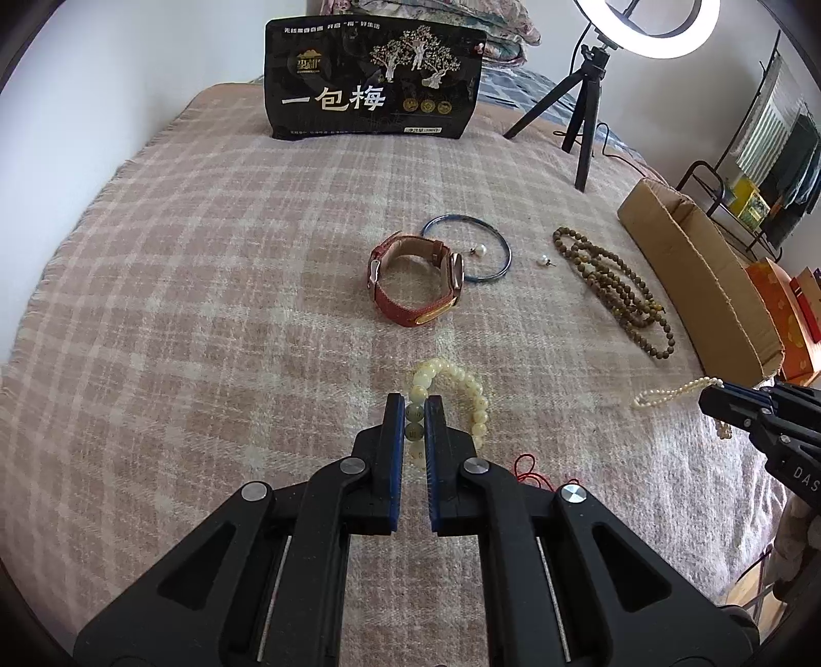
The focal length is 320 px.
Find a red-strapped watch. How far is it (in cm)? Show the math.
Pixel: (400, 244)
Opposite edges: (368, 271), (460, 292)
Size in the image = sqrt((460 - 368)^2 + (292 - 271)^2) = 94 px
Actual size: about 5.4 cm
Depth = focal length * actual size / size in the image = 320 * 5.4 / 94 = 18.4 cm
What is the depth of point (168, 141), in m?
0.268
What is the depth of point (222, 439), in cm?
13.1
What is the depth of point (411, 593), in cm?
10.9
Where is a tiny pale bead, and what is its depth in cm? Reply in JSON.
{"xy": [417, 394], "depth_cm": 12.7}
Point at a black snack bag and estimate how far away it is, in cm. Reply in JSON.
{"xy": [374, 75], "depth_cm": 25.7}
